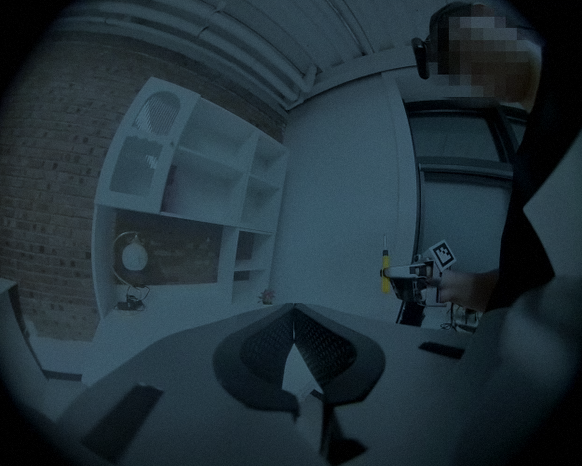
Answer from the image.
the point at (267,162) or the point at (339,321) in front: point at (339,321)
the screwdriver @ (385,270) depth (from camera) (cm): 31.0
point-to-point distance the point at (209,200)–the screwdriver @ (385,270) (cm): 102.3
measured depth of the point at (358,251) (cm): 79.7
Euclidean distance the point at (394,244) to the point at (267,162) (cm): 114.8
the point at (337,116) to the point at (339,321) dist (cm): 142.9
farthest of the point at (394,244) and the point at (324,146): point at (324,146)
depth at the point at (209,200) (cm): 87.2
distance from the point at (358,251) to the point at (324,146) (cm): 86.7
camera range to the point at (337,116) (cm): 97.0
